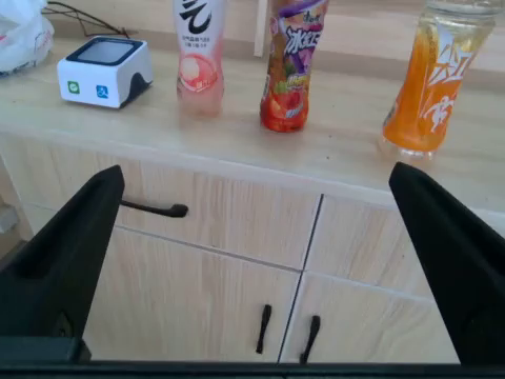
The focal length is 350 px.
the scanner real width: 13.8cm
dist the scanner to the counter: 34.1cm
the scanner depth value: 46.6cm
